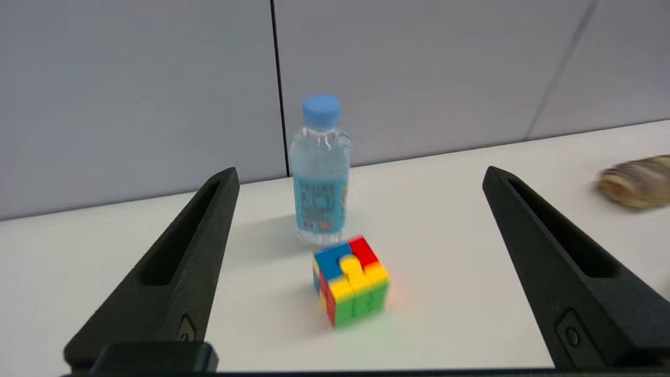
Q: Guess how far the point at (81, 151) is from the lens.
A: About 384 millimeters
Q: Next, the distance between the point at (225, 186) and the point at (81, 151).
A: About 381 millimeters
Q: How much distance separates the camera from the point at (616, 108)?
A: About 591 millimeters
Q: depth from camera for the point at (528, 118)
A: About 545 millimeters
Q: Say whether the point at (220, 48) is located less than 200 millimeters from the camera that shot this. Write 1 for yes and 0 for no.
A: 0
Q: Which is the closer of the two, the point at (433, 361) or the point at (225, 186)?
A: The point at (225, 186)
